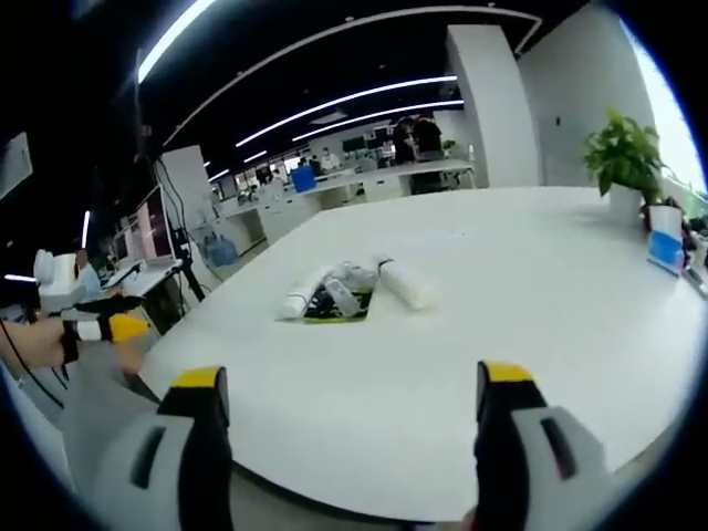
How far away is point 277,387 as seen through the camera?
267 millimetres

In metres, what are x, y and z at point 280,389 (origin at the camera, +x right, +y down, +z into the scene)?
(-0.094, 0.166, 0.263)

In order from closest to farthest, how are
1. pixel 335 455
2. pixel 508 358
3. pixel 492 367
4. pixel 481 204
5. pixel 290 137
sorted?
pixel 492 367, pixel 335 455, pixel 508 358, pixel 481 204, pixel 290 137

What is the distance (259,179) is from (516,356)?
229.87 inches

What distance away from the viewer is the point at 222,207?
3.394 meters

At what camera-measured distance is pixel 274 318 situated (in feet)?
1.396

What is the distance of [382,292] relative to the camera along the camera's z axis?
1.362 ft

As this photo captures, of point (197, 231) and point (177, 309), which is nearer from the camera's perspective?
point (177, 309)

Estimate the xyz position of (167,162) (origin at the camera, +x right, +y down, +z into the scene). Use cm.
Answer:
(-357.8, -198.2, 309.9)

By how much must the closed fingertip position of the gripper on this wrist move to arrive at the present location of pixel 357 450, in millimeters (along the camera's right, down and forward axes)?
(-6, 126, 44)

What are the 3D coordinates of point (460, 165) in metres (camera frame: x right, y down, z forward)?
(1.197, -1.090, 2.193)

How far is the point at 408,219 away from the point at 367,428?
67.9 centimetres

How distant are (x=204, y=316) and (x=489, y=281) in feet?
2.092

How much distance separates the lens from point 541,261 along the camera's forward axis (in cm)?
34.8

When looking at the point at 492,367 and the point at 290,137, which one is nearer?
the point at 492,367

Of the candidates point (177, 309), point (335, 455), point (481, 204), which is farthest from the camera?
point (177, 309)

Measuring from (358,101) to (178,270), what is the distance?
18.467 feet

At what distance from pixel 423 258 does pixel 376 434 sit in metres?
0.382

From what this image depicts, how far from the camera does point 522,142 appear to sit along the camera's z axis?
1.807 m

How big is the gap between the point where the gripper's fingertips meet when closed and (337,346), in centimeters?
20.4

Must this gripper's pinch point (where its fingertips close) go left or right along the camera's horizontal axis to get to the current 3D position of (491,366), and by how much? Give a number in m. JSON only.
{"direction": "right", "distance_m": 0.052}

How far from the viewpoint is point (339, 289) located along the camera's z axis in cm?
40.0

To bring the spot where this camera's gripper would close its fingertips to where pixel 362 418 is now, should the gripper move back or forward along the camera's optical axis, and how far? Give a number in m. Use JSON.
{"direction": "forward", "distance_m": 0.078}

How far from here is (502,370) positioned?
3.11 inches

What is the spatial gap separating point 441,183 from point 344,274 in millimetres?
2989

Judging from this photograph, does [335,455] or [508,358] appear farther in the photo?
[508,358]

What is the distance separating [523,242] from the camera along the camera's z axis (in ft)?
1.411
